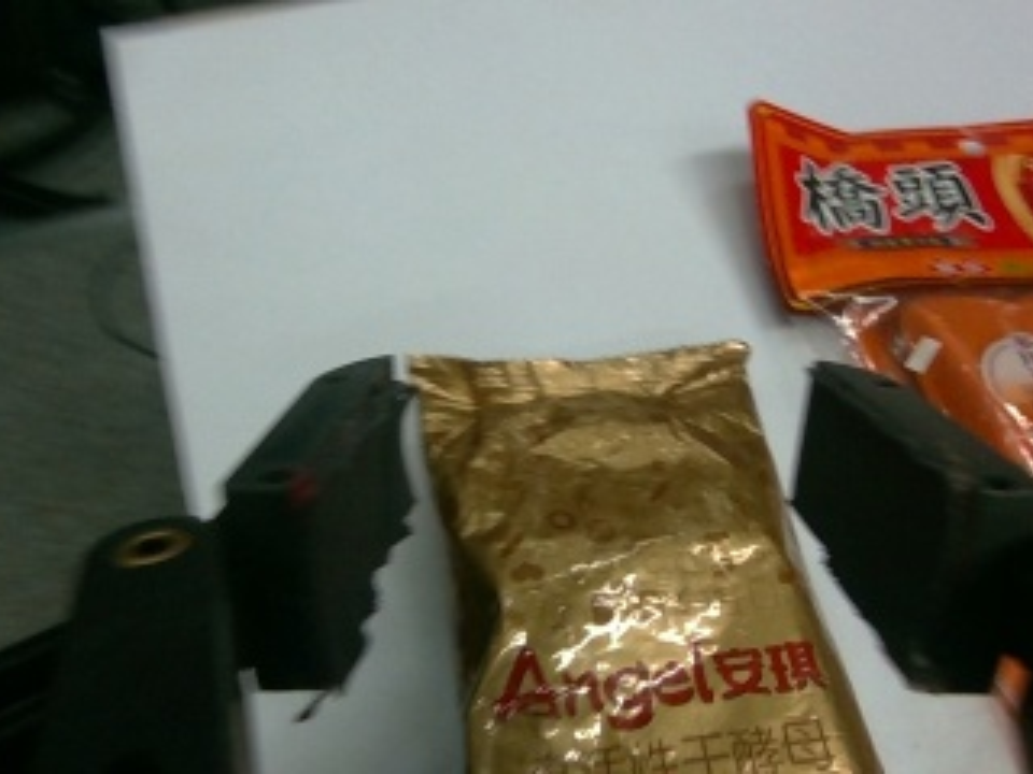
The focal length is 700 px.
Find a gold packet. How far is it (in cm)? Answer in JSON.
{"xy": [653, 662], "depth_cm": 13.8}
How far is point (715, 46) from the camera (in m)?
0.320
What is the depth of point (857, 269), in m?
0.224
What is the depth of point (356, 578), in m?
0.081
